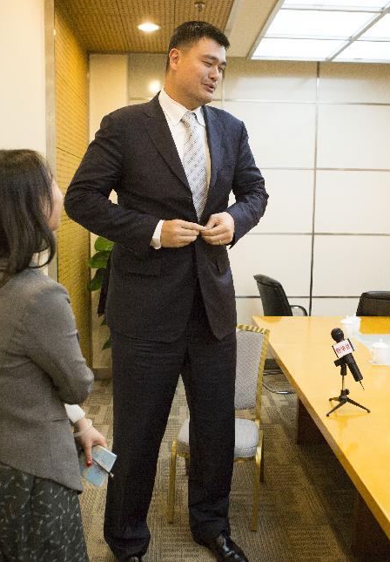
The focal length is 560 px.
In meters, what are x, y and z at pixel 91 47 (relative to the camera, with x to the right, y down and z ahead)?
(-0.86, -1.95, 4.70)

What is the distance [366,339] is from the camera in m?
3.08

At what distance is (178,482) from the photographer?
9.80 ft

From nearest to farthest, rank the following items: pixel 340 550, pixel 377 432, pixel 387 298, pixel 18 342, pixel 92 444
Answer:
pixel 18 342, pixel 92 444, pixel 377 432, pixel 340 550, pixel 387 298

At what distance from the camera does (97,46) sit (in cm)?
467

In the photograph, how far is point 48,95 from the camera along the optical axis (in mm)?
3354

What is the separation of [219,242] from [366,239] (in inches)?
149

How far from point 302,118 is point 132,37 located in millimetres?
1698

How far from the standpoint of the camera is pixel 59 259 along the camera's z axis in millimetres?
3696

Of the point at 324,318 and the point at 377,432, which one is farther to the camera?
the point at 324,318

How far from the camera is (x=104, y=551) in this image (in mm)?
2368

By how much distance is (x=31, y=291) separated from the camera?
1.10 metres

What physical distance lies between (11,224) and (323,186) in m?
4.50

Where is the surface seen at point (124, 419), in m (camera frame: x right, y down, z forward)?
(-0.26, 0.51, 2.05)

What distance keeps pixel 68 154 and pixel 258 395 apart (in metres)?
2.29

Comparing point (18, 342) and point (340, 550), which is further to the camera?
point (340, 550)

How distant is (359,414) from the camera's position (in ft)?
6.27

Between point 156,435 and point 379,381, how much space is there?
0.95 m

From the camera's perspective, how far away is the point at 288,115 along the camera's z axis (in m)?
5.14

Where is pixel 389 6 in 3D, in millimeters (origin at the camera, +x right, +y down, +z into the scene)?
(1208, -1703, 3534)

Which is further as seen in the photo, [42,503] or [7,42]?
[7,42]

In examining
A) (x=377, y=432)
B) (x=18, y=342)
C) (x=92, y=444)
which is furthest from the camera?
(x=377, y=432)

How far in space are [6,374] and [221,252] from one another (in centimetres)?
108
